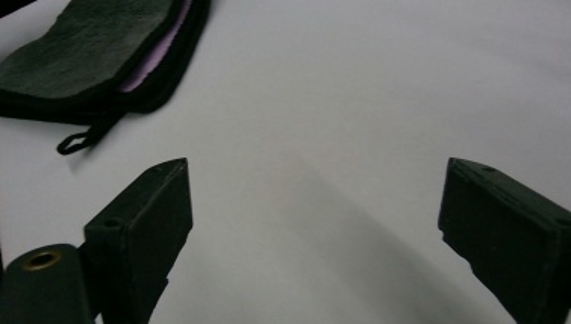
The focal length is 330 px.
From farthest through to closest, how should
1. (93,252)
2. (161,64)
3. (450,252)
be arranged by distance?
1. (161,64)
2. (450,252)
3. (93,252)

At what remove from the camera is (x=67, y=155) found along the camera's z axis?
21.3 centimetres

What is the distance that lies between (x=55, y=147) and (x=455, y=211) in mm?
252

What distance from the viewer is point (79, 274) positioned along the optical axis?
0.06 metres

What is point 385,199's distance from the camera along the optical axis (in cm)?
15.1

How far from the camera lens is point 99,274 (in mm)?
65

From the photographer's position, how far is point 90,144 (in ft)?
0.71

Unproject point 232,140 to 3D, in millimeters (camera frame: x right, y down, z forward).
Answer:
(-31, -13, 195)

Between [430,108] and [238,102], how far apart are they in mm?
115

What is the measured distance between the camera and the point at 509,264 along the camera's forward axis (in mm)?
72

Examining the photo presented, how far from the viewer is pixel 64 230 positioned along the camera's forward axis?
0.18 meters

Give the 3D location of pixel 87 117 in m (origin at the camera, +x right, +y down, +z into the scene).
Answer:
(-0.140, -0.032, 0.231)

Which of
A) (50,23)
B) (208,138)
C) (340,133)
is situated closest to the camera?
(340,133)

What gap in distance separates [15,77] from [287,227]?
0.813 ft

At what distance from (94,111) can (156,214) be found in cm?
19.0

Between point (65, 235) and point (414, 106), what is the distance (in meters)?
0.20

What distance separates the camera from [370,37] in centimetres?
22.1

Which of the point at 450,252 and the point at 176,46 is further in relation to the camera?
the point at 176,46

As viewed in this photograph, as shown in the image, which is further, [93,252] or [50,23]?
[50,23]

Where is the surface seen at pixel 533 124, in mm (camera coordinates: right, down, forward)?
(119, -18, 156)

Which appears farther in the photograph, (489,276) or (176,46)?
(176,46)

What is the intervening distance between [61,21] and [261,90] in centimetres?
22.1

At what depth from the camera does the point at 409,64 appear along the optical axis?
198 mm
